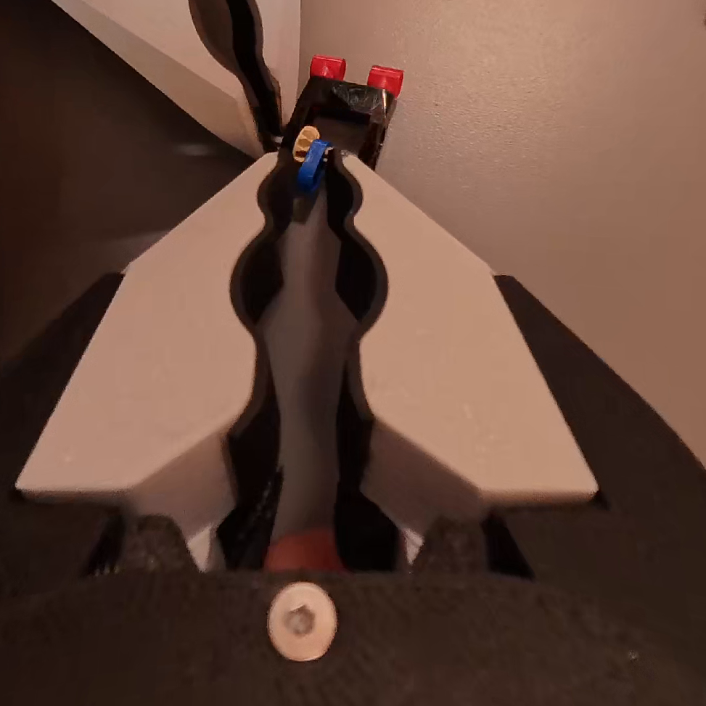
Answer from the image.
Operator: Farther one, point (435, 432) or point (88, 278)?
1: point (88, 278) 2: point (435, 432)
Robot: 1
Operator: How far is the blue pin @ (313, 162) from where the picture was taken?
1: 12.0 inches 2: 5.5 inches 3: 8.1 inches 4: 17.7 inches
Robot: 2
Operator: Relative to the camera, is point (453, 347) farther off than point (280, 511)?
1: Yes 2: No
Robot: 2
Operator: Straight-line distance, point (435, 432) to point (621, 353)?
1: 1.9 inches 2: 7.2 inches 3: 3.7 inches 4: 1.0 inches
Robot: 3
